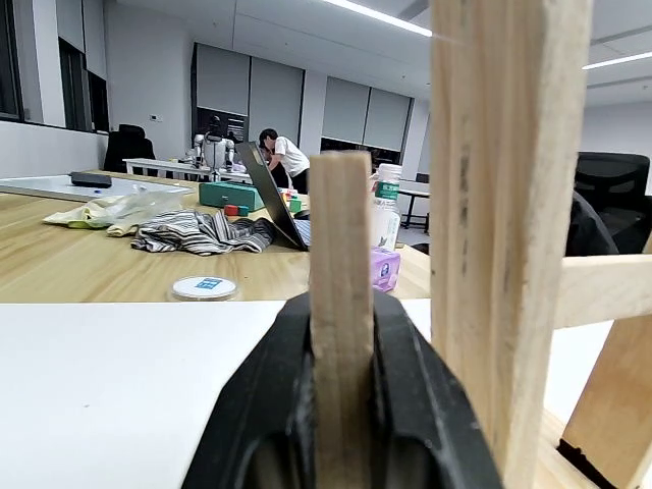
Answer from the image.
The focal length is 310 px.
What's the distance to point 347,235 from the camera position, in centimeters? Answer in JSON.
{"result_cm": 6.2}
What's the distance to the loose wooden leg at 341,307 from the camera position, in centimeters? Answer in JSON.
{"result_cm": 6.3}
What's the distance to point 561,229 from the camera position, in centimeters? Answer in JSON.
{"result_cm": 7.2}
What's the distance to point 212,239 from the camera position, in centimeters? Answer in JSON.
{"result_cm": 60.8}
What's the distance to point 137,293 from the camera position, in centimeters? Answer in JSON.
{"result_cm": 39.5}
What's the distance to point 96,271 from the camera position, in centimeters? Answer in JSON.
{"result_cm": 44.3}
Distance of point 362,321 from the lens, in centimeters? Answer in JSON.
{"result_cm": 6.4}
